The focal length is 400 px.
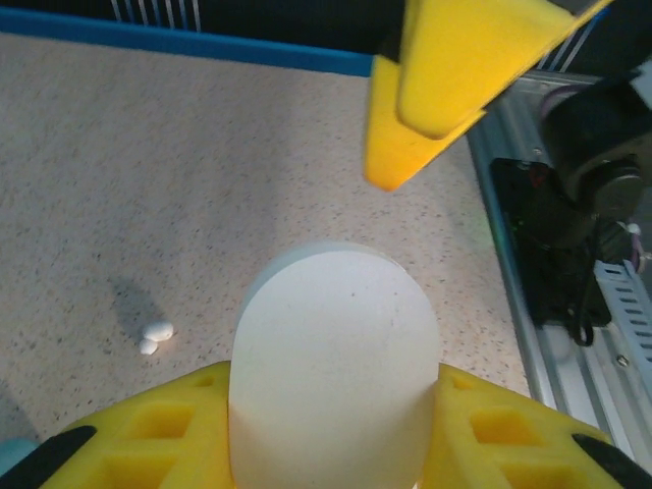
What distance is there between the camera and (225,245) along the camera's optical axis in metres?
0.352

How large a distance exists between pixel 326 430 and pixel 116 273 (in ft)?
1.000

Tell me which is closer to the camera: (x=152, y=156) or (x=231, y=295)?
(x=231, y=295)

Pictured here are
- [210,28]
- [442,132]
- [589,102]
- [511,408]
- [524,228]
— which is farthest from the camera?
[210,28]

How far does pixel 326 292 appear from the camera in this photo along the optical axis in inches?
2.84

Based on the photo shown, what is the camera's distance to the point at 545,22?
81 millimetres

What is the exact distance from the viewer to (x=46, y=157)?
1.271 feet

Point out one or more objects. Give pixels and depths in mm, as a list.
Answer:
- case (336, 336): 72 mm
- table (153, 153): 406 mm

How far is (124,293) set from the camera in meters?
0.315

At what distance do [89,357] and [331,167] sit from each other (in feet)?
0.908

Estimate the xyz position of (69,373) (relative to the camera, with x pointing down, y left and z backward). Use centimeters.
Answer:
(9.1, 18.0, -27.6)

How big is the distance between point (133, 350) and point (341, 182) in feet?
0.799

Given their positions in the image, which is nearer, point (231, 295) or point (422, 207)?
point (231, 295)

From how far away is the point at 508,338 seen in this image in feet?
1.075

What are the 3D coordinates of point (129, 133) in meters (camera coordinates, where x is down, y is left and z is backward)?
(-0.117, 0.208, -0.419)

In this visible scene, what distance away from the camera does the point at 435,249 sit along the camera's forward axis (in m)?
0.374

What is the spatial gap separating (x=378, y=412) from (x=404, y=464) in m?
0.012

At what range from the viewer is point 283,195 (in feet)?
1.287
